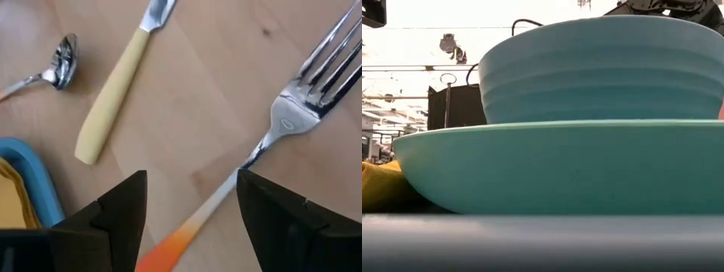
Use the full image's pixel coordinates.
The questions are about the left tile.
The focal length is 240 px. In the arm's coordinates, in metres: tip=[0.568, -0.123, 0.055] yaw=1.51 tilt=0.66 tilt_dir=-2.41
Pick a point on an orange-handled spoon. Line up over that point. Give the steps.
Orange-handled spoon: at (63, 65)
Where the gripper would land: (219, 173)
Gap right in the image ≈ -0.118 m
Gap up in the image ≈ 0.082 m
Image right, in the arm's axes = (cos(yaw), sin(yaw)) = (cos(1.51), sin(1.51)) = (0.061, 0.998)
Image up, in the arm's axes = (-sin(yaw), cos(yaw)) = (-0.998, 0.061)
Move = gap right * image right + gap up * image up = -0.118 * (0.061, 0.998) + 0.082 * (-0.998, 0.061) = (-0.089, -0.113) m
Goal = tip + move = (0.568, -0.123) + (-0.089, -0.113) = (0.479, -0.236) m
Distance to move = sqrt((-0.089)^2 + (-0.113)^2) = 0.144 m
Lined up to begin with (within 0.02 m)? 0.144 >= 0.02, so no
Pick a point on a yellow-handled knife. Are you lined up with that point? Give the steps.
Yellow-handled knife: at (115, 99)
Where the gripper would land: (219, 173)
Gap right in the image ≈ -0.075 m
Gap up in the image ≈ 0.053 m
Image right, in the arm's axes = (cos(yaw), sin(yaw)) = (cos(1.51), sin(1.51)) = (0.061, 0.998)
Image up, in the arm's axes = (-sin(yaw), cos(yaw)) = (-0.998, 0.061)
Move = gap right * image right + gap up * image up = -0.075 * (0.061, 0.998) + 0.053 * (-0.998, 0.061) = (-0.057, -0.072) m
Goal = tip + move = (0.568, -0.123) + (-0.057, -0.072) = (0.511, -0.195) m
Distance to move = sqrt((-0.057)^2 + (-0.072)^2) = 0.092 m
Lined up (within 0.02 m)? 0.092 >= 0.02, so no
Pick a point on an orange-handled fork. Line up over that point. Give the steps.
Orange-handled fork: at (280, 128)
Where the gripper would land: (219, 173)
Gap right in the image ≈ 0.035 m
Gap up in the image ≈ 0.025 m
Image right, in the arm's axes = (cos(yaw), sin(yaw)) = (cos(1.51), sin(1.51)) = (0.061, 0.998)
Image up, in the arm's axes = (-sin(yaw), cos(yaw)) = (-0.998, 0.061)
Move = gap right * image right + gap up * image up = 0.035 * (0.061, 0.998) + 0.025 * (-0.998, 0.061) = (-0.023, 0.036) m
Goal = tip + move = (0.568, -0.123) + (-0.023, 0.036) = (0.545, -0.087) m
Distance to move = sqrt((-0.023)^2 + 0.036^2) = 0.043 m
Lined up to begin with (within 0.02 m)? 0.043 >= 0.02, so no
